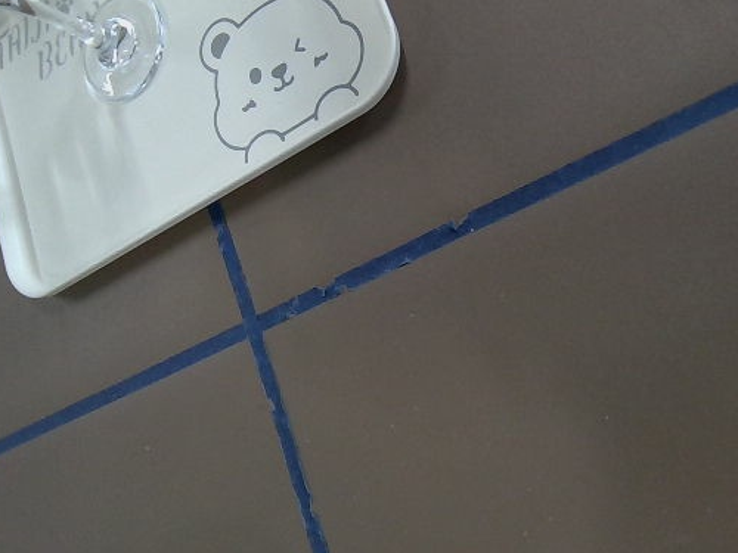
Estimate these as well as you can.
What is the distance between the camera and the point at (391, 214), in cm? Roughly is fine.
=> The point at (391, 214) sits about 35 centimetres away.
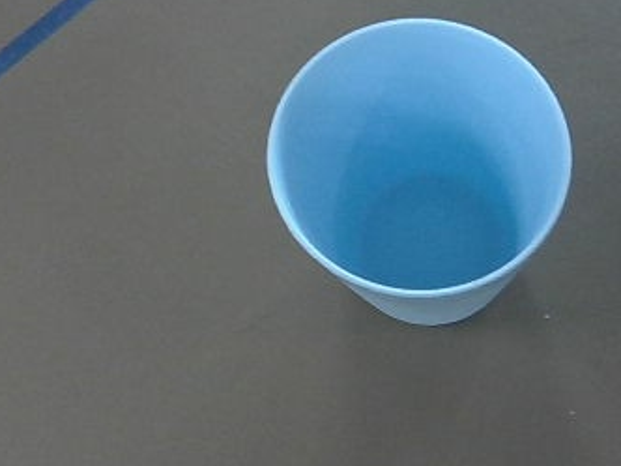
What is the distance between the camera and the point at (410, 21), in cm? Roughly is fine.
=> The point at (410, 21) sits about 23 centimetres away.
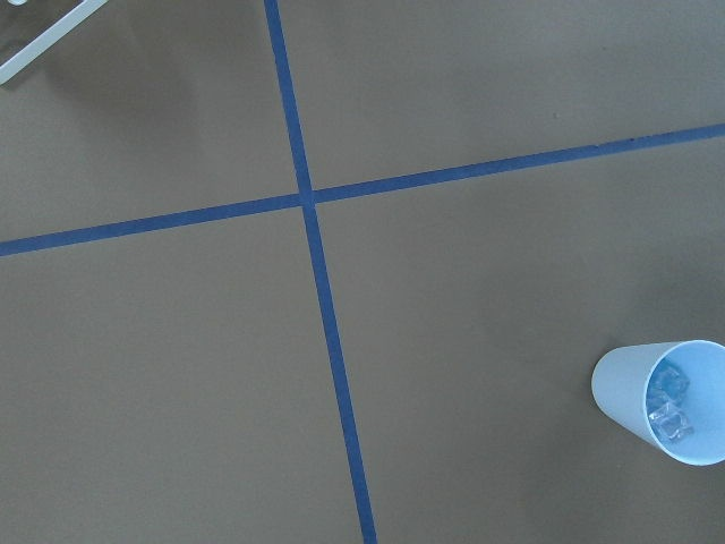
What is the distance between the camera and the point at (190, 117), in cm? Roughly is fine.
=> The point at (190, 117) sits about 39 centimetres away.
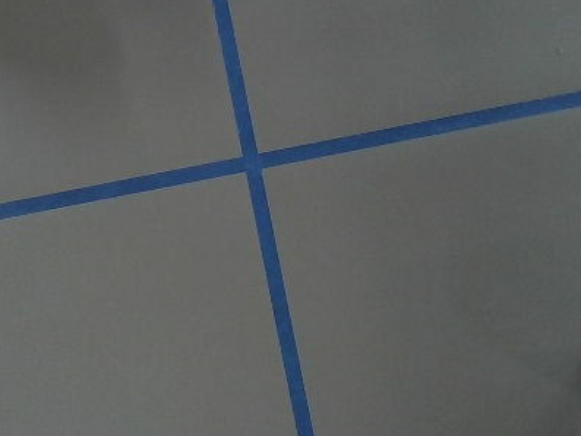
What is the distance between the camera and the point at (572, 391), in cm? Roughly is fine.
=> The point at (572, 391) sits about 44 centimetres away.
